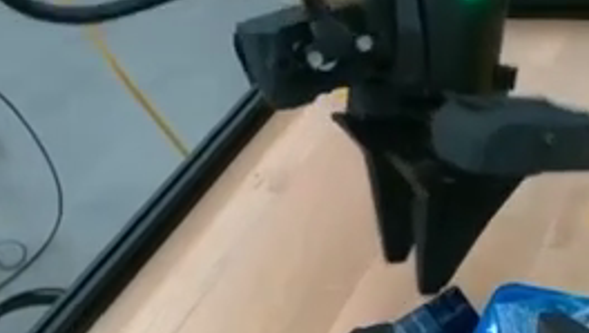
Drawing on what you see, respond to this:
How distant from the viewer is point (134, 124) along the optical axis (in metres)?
2.54

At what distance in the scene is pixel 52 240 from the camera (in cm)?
216.3

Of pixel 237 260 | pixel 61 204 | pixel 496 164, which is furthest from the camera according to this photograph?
pixel 61 204

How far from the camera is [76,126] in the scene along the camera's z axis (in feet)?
8.73

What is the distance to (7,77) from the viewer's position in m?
3.21

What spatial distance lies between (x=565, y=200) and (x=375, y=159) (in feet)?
0.43

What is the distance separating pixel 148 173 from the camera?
2.26m

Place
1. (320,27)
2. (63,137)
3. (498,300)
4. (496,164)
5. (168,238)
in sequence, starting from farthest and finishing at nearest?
(63,137) → (168,238) → (498,300) → (320,27) → (496,164)

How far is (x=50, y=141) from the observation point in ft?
8.66

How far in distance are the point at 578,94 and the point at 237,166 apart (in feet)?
0.82

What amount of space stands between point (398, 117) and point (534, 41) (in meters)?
0.28

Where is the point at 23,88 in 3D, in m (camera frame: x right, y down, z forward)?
(-1.065, -0.305, 3.074)

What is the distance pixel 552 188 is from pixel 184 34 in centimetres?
265.5

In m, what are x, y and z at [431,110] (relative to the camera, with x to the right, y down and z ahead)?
(0.058, -0.023, 0.299)

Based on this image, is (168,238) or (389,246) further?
(168,238)

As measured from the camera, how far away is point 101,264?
19.28 inches

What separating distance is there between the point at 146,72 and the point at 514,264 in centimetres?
254.8

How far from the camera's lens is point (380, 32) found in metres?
0.28

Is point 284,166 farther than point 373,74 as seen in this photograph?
Yes

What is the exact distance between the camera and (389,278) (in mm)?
411

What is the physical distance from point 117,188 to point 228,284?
1860mm

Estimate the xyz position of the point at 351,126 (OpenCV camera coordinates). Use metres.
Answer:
(0.028, -0.019, 0.350)

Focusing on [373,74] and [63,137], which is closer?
[373,74]
